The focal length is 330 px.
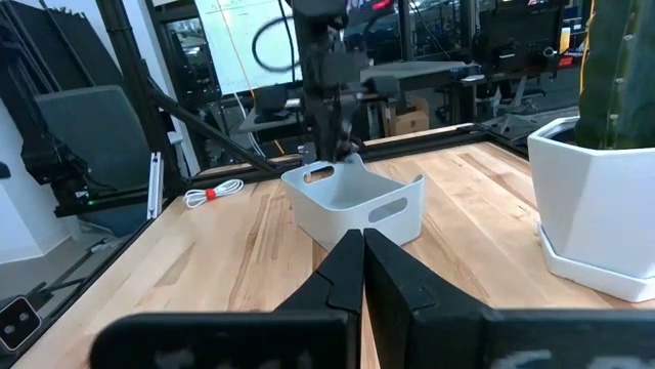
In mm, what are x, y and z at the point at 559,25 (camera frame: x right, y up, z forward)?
(1563, 1103, 2257)

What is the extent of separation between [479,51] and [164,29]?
308.7 centimetres

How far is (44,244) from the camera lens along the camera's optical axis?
8.788ft

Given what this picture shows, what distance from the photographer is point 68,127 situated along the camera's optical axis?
5.545ft

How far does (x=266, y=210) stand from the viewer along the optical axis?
605 millimetres

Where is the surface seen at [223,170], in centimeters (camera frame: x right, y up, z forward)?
(-27.9, 3.7, 84.5)

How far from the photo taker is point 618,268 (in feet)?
0.946

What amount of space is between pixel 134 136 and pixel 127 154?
0.377 ft

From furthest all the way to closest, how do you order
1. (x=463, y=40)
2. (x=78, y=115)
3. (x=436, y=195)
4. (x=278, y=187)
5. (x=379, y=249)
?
1. (x=463, y=40)
2. (x=78, y=115)
3. (x=278, y=187)
4. (x=436, y=195)
5. (x=379, y=249)

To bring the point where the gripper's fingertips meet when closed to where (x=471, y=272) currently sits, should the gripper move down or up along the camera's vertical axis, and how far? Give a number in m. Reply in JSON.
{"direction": "down", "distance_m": 0.076}

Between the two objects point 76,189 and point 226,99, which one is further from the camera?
point 226,99

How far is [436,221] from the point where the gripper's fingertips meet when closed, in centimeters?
38.6

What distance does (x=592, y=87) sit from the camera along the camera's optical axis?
0.957 feet

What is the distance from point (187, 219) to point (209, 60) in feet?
10.709

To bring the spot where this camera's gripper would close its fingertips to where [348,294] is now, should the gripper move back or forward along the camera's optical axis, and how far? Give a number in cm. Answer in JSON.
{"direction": "back", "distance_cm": 4.6}

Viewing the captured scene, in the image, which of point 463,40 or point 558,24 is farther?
point 463,40

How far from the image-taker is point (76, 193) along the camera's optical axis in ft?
2.500

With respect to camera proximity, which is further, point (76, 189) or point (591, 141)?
point (76, 189)

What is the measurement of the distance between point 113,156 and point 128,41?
56.33 inches

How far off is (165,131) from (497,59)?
2.218 metres

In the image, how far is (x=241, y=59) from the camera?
322.1cm

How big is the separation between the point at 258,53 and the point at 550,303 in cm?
330.6

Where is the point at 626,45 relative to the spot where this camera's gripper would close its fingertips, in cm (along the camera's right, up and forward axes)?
(21.6, 12.6, 14.3)

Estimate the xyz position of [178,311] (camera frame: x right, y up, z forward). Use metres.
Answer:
(-0.179, -0.146, 0.381)

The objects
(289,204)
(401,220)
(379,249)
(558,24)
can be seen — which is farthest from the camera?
(558,24)

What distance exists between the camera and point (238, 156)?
75.9cm

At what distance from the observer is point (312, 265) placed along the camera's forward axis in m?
0.422
